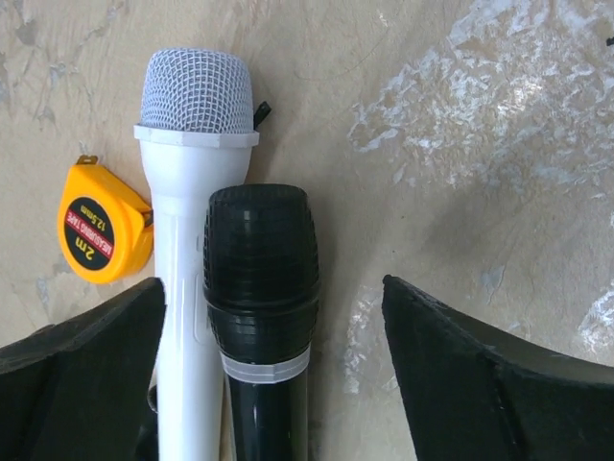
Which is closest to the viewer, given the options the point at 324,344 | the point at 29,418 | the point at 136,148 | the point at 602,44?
the point at 29,418

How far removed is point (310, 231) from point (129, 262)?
0.109 m

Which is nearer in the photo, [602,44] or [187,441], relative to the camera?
[602,44]

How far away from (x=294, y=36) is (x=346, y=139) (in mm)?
48

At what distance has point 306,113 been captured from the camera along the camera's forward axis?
0.578 feet

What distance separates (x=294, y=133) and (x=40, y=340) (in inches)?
4.94

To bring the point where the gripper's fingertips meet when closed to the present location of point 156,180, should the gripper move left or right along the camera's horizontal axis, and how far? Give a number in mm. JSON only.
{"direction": "left", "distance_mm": 45}

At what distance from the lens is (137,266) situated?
0.719ft

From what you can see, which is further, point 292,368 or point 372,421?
point 372,421

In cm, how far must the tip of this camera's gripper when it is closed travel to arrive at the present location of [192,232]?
4.7

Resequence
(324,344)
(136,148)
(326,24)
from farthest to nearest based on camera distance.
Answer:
(136,148) > (324,344) > (326,24)

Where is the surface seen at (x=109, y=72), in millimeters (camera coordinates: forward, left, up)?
(215, 106, 84)

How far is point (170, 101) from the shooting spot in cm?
14.7

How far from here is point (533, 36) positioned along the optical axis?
14.1 centimetres

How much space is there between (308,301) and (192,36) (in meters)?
0.134

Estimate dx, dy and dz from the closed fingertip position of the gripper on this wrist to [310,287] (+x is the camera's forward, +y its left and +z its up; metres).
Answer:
(0.009, -0.014, 0.007)

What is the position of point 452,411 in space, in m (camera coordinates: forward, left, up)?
(0.092, -0.032, -0.039)

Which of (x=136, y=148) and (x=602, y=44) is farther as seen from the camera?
(x=136, y=148)

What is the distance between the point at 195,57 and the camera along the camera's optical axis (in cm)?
14.8

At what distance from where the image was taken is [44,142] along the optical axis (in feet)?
0.804

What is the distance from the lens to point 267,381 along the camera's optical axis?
0.156 m

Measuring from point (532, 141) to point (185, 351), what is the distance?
159 mm

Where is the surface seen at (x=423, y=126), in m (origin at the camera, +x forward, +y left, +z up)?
(0.159, -0.043, 0.039)

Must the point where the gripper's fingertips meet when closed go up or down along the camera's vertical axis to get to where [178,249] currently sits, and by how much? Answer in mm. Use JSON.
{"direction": "up", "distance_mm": 21}

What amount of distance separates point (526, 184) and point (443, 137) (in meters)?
0.032

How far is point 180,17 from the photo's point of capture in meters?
0.193

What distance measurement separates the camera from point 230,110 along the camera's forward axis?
15.4 cm
